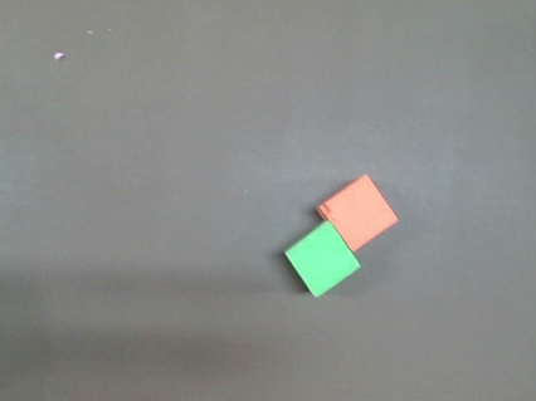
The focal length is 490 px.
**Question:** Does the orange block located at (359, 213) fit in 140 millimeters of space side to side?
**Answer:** Yes

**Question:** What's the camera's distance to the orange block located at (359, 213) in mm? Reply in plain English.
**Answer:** Around 511 millimeters.

